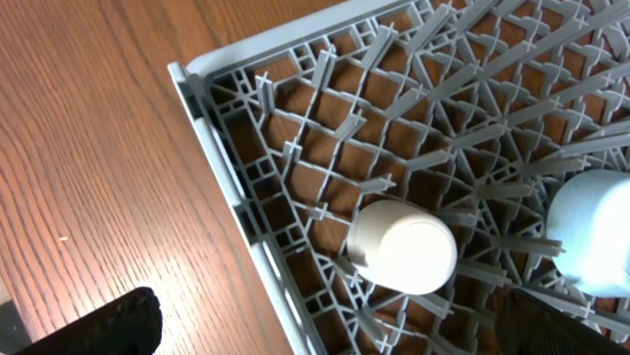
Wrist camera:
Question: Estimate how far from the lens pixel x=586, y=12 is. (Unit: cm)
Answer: It's roughly 39.3 cm from the lens.

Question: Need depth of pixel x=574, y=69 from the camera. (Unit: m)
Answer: I'd estimate 0.400 m.

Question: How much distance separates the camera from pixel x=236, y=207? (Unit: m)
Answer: The depth is 0.267 m.

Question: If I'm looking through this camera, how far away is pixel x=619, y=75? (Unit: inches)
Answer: That's 15.4 in.

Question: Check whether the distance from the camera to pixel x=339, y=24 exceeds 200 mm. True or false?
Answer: true

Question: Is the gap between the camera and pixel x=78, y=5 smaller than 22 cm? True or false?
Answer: false

